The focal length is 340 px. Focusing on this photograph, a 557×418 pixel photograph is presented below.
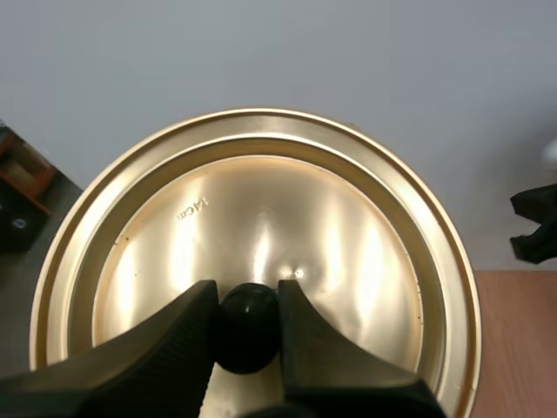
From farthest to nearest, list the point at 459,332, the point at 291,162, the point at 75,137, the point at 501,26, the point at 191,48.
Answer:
the point at 75,137 → the point at 191,48 → the point at 501,26 → the point at 291,162 → the point at 459,332

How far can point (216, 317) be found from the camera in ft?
0.388

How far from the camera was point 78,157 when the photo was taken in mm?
419

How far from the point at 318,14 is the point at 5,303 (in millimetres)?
2022

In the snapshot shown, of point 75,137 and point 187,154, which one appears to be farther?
point 75,137

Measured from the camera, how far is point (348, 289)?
0.454 ft

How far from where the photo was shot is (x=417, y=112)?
0.304 metres

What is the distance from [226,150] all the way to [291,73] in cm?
17.1

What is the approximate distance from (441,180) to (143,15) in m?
0.329

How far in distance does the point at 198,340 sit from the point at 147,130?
319 mm

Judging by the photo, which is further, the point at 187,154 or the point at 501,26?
the point at 501,26

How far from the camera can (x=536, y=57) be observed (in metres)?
0.251

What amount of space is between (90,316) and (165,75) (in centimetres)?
23.8

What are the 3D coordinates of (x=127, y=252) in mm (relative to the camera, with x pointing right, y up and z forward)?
(-67, -19, 143)

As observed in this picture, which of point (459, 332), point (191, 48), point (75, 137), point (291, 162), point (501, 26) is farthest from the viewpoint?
point (75, 137)

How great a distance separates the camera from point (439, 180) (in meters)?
0.374

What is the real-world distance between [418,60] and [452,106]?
5.8cm

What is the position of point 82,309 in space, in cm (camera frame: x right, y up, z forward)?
(-8.0, -4.0, 13.3)

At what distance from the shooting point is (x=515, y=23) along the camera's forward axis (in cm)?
23.4

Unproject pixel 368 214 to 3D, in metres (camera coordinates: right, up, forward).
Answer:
(0.035, -0.003, 0.143)

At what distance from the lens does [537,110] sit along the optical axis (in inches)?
11.28

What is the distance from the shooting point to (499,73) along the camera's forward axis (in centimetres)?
26.5

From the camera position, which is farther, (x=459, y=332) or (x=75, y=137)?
(x=75, y=137)
